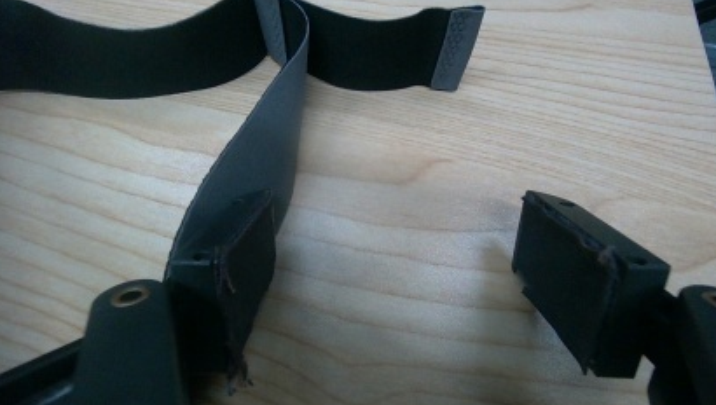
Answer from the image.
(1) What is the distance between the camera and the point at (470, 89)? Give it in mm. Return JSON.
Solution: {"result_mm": 140}
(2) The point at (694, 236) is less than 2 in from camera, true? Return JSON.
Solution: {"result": false}
